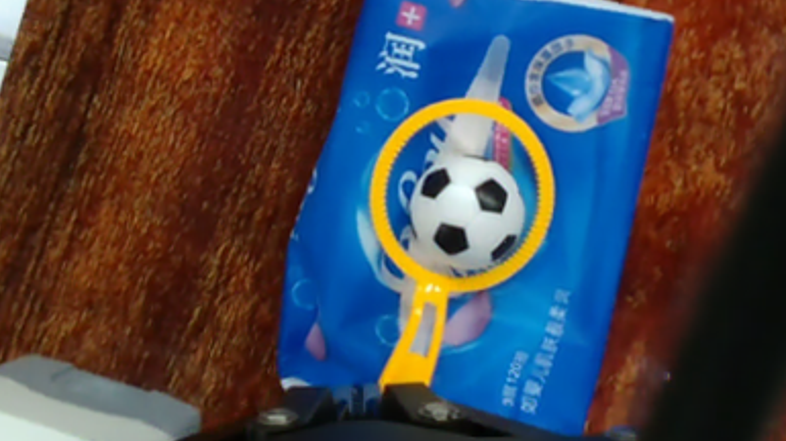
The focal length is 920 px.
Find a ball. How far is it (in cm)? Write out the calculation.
Position in the image: (468, 205)
Edges: (427, 170), (508, 251)
Size in the image = √((508 − 427)² + (251 − 170)²) = 115 px
Real size ≈ 3.4 cm
Distance = focal length × real size ÷ size in the image = 920 × 3.4 ÷ 115 = 27.2 cm
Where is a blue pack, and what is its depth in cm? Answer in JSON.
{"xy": [464, 19], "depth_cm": 28.8}
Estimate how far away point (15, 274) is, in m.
0.336
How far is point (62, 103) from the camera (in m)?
0.337
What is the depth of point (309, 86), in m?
0.333
